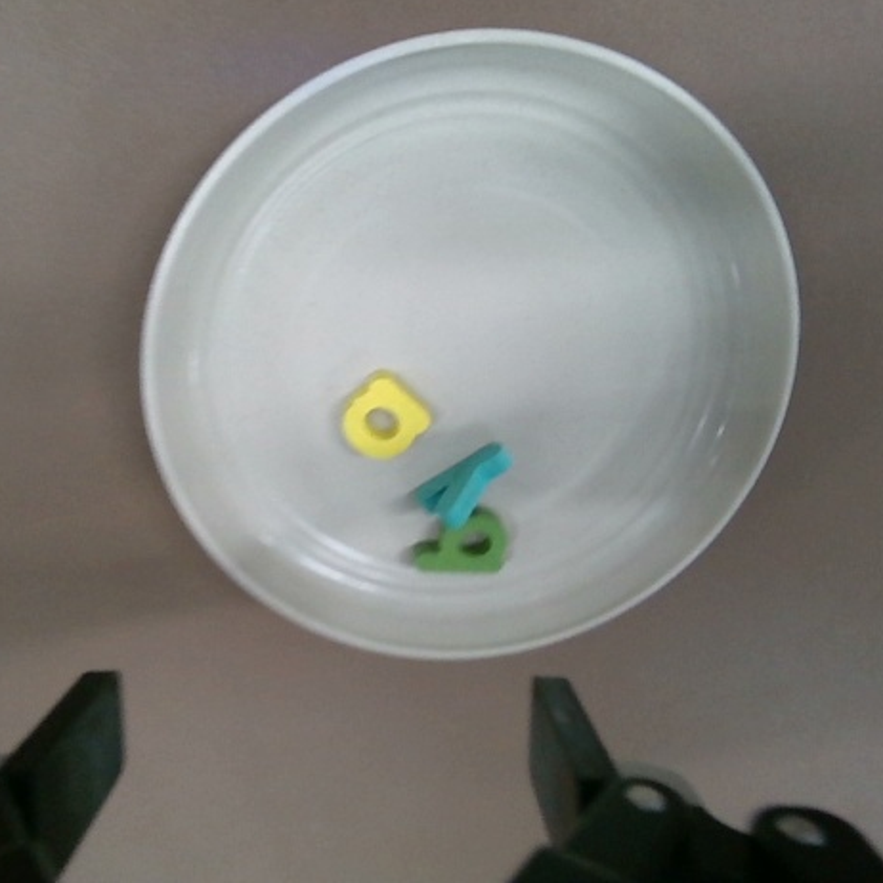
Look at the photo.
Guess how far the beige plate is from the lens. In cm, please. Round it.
22
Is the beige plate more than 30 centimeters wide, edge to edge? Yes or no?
no
